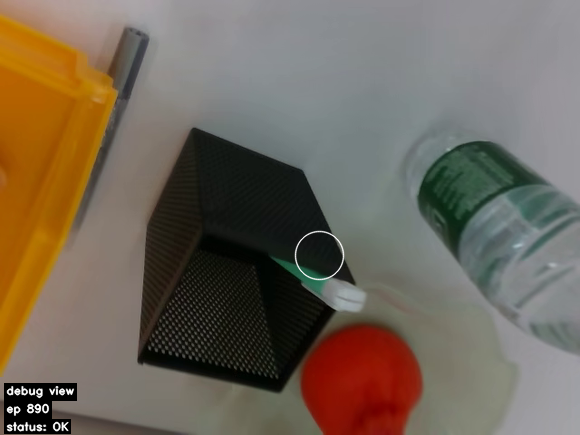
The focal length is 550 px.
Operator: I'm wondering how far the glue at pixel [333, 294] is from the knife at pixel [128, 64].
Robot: 15.0 cm
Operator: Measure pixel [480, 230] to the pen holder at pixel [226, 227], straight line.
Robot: 12.1 cm
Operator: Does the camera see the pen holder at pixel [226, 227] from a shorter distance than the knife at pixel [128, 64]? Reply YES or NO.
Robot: YES
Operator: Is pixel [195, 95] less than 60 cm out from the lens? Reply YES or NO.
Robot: YES
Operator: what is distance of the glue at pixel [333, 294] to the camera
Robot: 22.1 cm
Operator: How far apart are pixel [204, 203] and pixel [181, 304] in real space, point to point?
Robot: 7.2 cm
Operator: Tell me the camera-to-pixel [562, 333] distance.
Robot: 22.3 cm
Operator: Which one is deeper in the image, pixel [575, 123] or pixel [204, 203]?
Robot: pixel [575, 123]
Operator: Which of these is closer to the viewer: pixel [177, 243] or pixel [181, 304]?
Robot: pixel [177, 243]
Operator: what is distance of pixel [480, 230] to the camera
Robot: 25.7 cm
